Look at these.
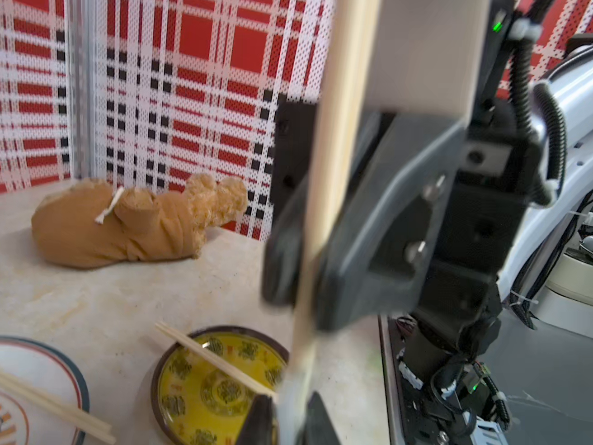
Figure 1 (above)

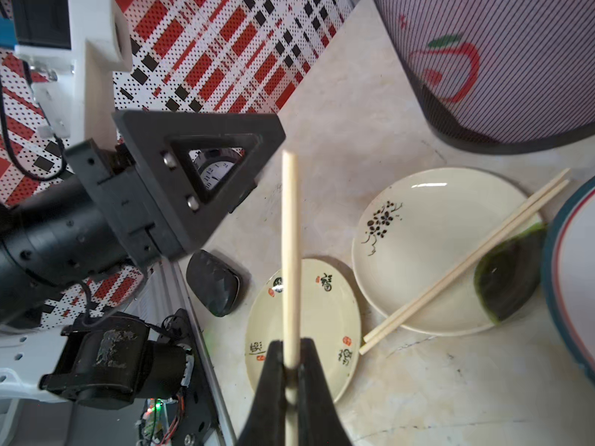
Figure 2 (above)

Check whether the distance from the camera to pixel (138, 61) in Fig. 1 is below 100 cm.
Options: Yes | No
Yes
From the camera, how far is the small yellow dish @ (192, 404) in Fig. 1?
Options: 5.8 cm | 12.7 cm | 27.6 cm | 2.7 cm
27.6 cm
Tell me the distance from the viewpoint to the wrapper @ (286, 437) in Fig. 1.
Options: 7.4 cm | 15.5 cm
7.4 cm
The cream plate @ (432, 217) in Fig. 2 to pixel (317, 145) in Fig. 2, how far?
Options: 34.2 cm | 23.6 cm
23.6 cm
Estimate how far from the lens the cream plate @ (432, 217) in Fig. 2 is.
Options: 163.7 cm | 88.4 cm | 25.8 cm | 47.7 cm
25.8 cm
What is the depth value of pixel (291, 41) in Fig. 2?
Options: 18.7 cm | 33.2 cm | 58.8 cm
58.8 cm
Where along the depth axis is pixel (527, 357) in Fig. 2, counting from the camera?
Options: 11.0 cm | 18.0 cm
18.0 cm
